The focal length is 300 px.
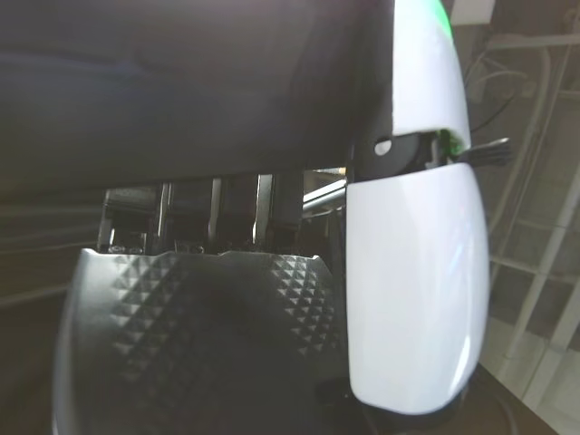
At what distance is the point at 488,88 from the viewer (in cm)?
182.0

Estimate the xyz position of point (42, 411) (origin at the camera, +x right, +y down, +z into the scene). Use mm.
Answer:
(-345, 231, 388)

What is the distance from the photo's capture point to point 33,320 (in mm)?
438

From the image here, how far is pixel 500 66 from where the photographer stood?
5.696ft

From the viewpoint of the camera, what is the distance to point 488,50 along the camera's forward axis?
1.738m

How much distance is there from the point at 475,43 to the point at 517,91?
1.230 feet

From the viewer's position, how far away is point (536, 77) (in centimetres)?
166.6

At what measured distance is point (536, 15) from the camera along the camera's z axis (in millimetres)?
1546

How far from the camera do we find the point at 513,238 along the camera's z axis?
2044 mm

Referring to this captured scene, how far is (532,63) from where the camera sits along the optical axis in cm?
164.8

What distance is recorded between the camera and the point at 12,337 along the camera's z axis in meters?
0.412

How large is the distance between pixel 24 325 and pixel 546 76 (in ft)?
7.879

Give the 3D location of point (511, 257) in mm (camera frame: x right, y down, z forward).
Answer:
(1487, 130, 2088)

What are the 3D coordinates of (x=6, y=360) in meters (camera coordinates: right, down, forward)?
(-0.400, 0.165, 0.395)
